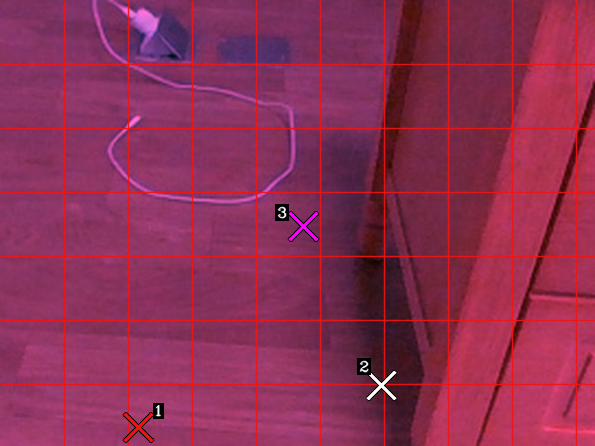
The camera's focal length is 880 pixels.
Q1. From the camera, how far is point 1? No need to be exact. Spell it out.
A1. thirty-one inches

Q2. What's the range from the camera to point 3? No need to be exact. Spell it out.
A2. forty-one inches

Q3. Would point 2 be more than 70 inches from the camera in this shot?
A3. no

